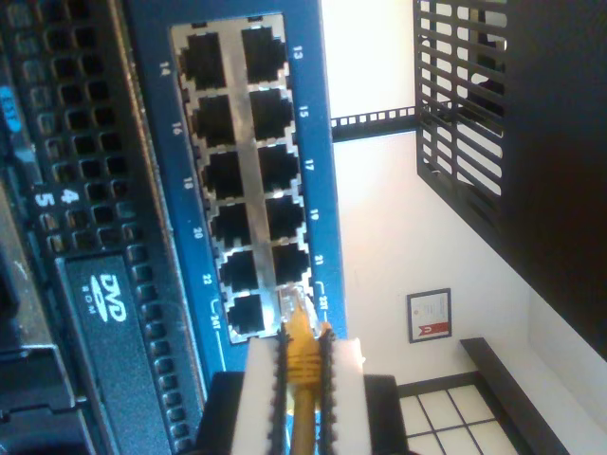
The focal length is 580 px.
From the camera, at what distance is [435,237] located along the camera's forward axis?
368.4 centimetres

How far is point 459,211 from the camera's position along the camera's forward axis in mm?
502

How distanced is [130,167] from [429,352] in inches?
173.07

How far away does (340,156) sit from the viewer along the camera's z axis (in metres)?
3.23

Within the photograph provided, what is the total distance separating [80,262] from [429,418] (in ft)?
12.89

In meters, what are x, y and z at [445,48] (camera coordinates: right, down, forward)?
(0.114, -0.149, 0.490)

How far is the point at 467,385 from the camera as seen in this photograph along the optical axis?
4.31 m

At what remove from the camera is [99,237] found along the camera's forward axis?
0.14m

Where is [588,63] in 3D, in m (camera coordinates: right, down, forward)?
(0.136, -0.079, 0.285)

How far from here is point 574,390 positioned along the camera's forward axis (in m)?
3.60

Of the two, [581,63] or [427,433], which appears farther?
[427,433]

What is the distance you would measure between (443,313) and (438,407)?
0.69 m

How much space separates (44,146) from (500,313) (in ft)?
14.43

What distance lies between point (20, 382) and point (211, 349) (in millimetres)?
48

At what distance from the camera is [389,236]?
359.9cm

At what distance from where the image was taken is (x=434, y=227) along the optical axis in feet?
11.94

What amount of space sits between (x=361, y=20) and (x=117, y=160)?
9.751 feet

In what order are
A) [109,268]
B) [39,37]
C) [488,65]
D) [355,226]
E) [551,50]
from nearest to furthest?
[39,37], [109,268], [551,50], [488,65], [355,226]

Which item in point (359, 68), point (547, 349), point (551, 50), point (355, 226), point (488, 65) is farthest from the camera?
point (547, 349)

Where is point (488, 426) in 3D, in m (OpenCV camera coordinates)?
(1.113, 1.253, 3.632)

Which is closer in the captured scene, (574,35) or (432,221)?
(574,35)

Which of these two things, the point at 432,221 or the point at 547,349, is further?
the point at 547,349

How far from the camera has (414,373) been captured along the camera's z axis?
14.307ft
